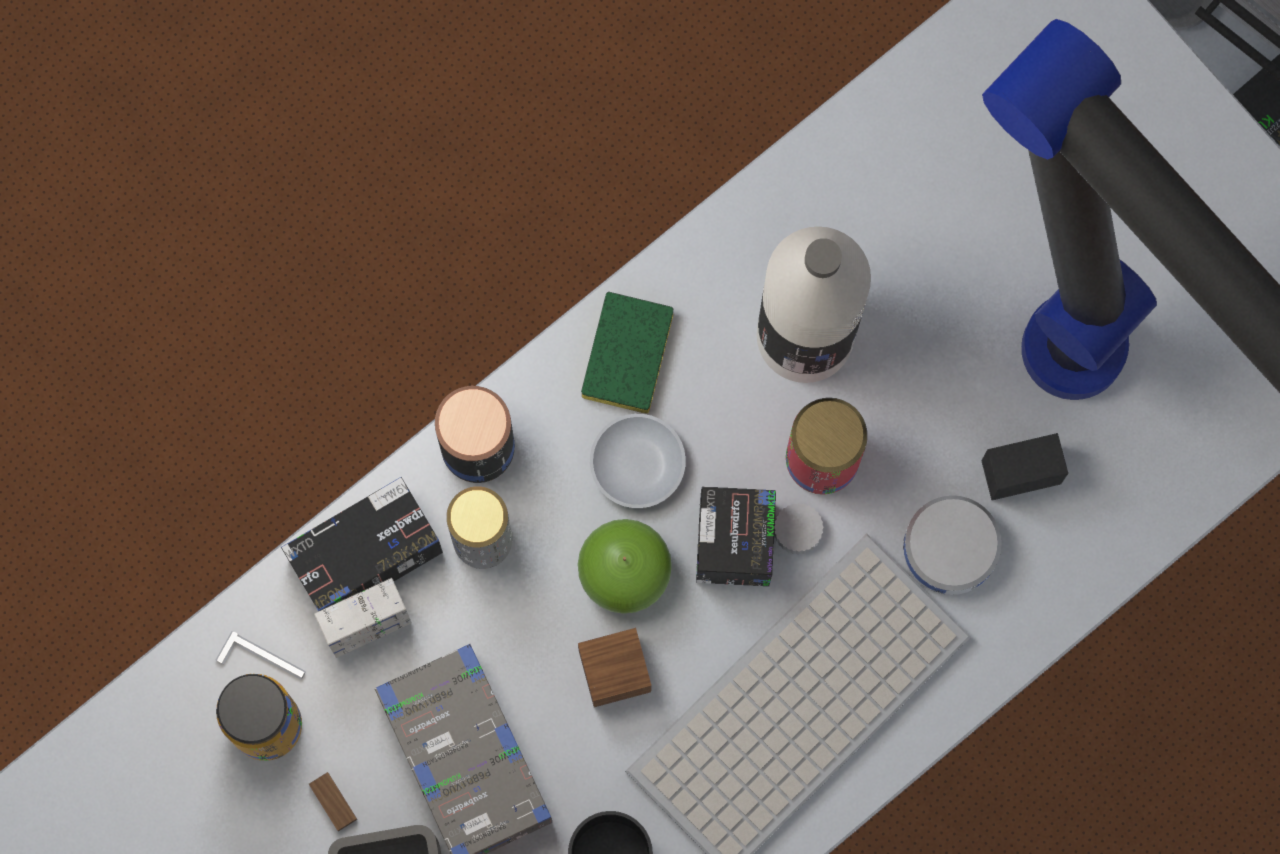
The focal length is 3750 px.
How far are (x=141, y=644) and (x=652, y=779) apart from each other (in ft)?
3.619

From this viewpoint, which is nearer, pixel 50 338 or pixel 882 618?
pixel 882 618

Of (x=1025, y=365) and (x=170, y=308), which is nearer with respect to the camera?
(x=1025, y=365)

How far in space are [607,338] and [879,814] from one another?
1.031m

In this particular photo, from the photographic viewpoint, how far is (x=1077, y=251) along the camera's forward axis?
9.929 feet

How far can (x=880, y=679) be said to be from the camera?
3.304m

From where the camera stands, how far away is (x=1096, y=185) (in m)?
2.799

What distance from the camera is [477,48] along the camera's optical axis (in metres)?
4.354

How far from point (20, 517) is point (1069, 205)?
169.3cm

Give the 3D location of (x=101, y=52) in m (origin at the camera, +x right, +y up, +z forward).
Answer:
(-0.625, 0.434, 4.351)

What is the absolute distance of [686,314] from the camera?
3378 millimetres

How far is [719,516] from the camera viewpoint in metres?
3.272

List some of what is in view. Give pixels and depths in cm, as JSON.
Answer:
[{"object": "can", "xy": [475, 434], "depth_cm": 323.3}]

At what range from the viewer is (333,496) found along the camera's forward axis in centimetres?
425.7

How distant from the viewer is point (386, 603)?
127.32 inches

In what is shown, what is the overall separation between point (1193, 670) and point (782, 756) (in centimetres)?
106.1

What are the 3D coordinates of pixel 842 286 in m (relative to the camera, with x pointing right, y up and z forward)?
(0.168, 0.116, 3.107)
